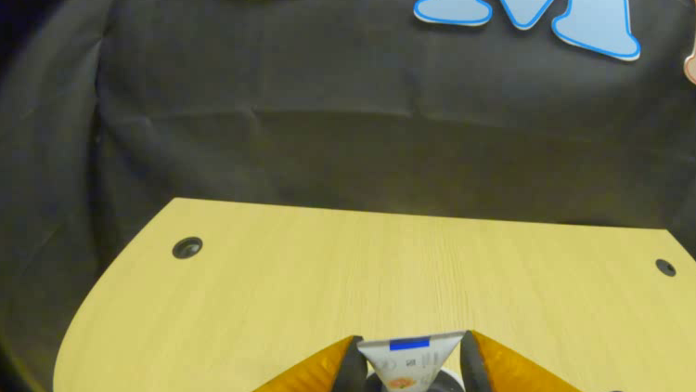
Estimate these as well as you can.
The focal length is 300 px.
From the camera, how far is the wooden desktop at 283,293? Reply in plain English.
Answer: From the viewpoint of this photo, the wooden desktop at 283,293 is 0.361 m away.
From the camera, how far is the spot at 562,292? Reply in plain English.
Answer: From the viewpoint of this photo, the spot at 562,292 is 0.320 m away.
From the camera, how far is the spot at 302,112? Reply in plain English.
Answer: From the viewpoint of this photo, the spot at 302,112 is 0.540 m away.
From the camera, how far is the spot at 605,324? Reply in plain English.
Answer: From the viewpoint of this photo, the spot at 605,324 is 0.249 m away.
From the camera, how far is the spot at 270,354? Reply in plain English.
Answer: From the viewpoint of this photo, the spot at 270,354 is 0.274 m away.
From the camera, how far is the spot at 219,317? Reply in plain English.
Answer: From the viewpoint of this photo, the spot at 219,317 is 0.320 m away.
